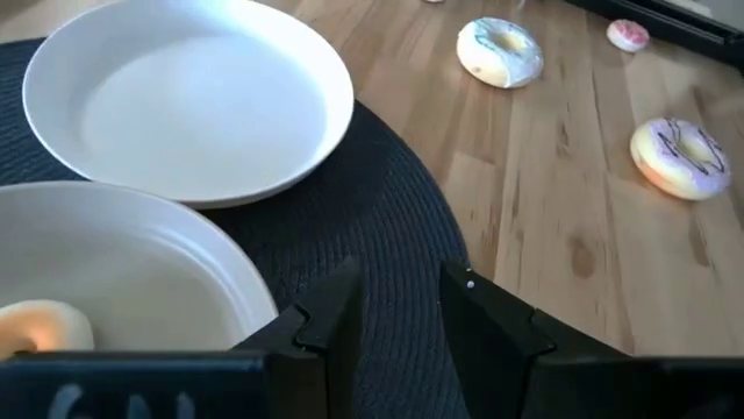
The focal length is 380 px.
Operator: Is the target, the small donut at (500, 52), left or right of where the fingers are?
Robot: From what I can see, right.
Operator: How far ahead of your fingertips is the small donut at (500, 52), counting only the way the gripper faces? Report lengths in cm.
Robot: Estimated 27.0 cm.
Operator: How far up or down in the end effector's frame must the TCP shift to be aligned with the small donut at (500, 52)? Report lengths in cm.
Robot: The up/down move of the end effector in its own frame that lines it up with the small donut at (500, 52) is 7.6 cm up.
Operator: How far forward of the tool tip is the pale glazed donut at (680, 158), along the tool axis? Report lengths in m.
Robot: Something like 0.216 m.
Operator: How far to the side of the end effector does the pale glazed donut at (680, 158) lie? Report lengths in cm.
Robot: For the pale glazed donut at (680, 158): 24.7 cm to the right.
